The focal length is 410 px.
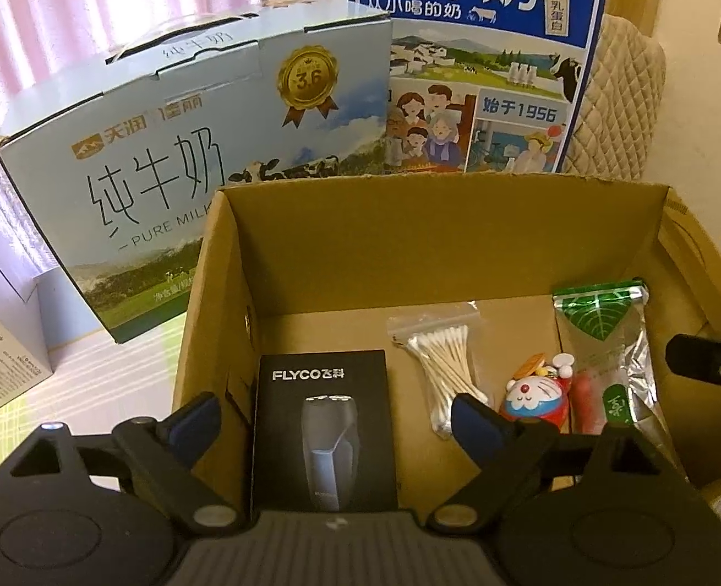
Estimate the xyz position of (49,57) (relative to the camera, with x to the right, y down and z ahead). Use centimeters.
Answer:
(-81.5, -63.9, 71.7)

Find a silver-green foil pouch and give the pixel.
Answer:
(607, 357)

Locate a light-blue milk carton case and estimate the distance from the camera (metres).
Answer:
(194, 169), 0.247 metres

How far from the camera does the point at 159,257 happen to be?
0.28 meters

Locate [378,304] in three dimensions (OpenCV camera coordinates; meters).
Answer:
(0.015, 0.009, 0.326)

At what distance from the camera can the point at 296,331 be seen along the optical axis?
1.036 ft

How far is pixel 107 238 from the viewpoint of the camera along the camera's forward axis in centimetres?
23.7

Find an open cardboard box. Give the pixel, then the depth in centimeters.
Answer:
(436, 235), 27.3 centimeters

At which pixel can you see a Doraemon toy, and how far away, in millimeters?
[535,395], 239 millimeters

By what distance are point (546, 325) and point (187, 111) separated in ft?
1.03

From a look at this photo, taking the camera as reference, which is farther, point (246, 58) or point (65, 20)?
point (65, 20)

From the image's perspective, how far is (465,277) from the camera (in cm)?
31.0

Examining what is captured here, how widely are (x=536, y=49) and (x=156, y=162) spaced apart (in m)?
0.32

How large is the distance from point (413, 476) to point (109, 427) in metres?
0.23

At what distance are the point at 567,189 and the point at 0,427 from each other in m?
0.49

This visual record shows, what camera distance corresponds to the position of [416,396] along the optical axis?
0.28m

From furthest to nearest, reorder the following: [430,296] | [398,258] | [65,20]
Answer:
[65,20], [430,296], [398,258]

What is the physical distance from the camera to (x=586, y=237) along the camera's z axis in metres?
0.29

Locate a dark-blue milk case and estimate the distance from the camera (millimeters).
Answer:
(480, 59), 314 millimeters

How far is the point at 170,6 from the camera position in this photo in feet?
2.66

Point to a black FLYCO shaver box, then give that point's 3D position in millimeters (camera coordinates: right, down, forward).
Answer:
(323, 428), at (-20, 77, 223)

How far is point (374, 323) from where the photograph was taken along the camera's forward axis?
32.2 cm

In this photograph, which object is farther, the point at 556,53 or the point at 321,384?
the point at 556,53
